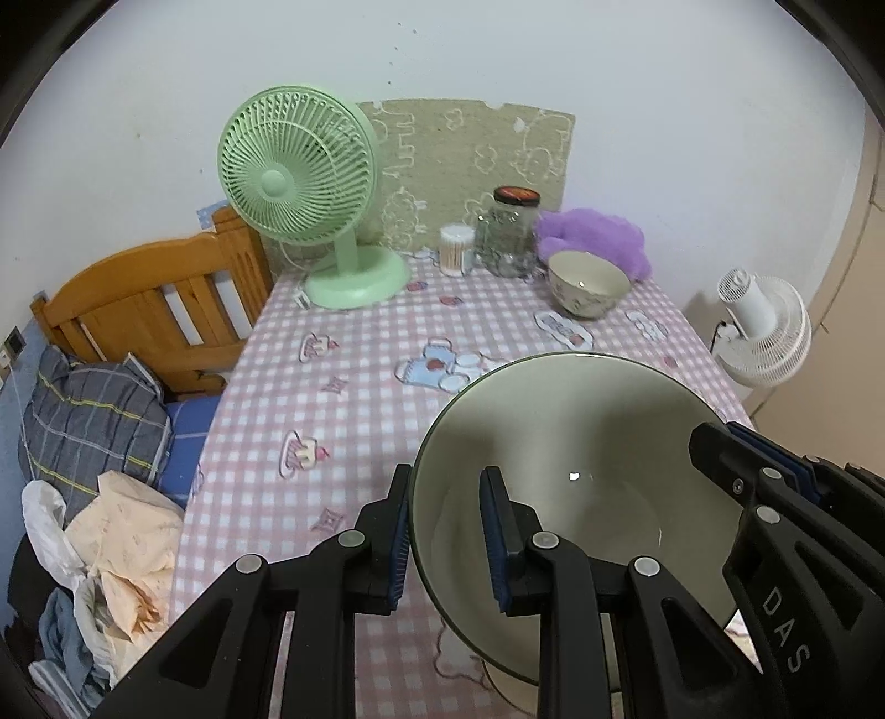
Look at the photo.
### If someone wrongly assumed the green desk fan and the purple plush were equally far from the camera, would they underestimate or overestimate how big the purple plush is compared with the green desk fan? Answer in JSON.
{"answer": "underestimate"}

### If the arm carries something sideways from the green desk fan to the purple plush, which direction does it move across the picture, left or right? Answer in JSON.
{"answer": "right"}

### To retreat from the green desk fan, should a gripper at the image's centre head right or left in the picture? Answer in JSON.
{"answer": "right"}

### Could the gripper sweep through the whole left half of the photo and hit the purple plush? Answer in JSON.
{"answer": "no"}

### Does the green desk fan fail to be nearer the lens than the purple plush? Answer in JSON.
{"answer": "no"}

